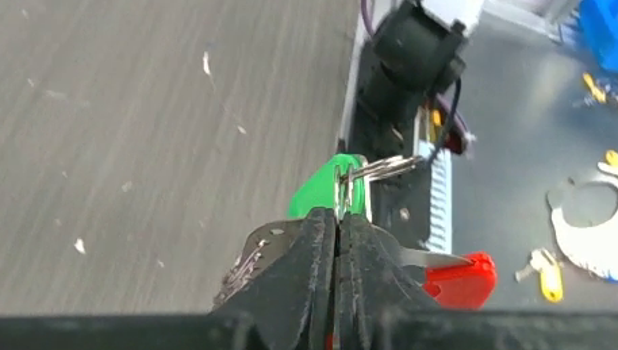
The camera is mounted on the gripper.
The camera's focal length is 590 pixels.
the spot at (x=292, y=266) z-depth (millimeters) ... 102
closer to viewer the spot at (x=268, y=145) vs the spot at (x=582, y=58) ... spot at (x=268, y=145)
the spot at (x=553, y=110) camera range (millimeters) ... 736
range the spot at (x=553, y=110) to the spot at (x=268, y=145) (millimeters) ... 394
the spot at (x=437, y=77) z-depth (millimeters) ... 534
distance from camera to the spot at (x=234, y=241) (millimeters) ... 510
the spot at (x=380, y=302) observed depth (millimeters) ... 86
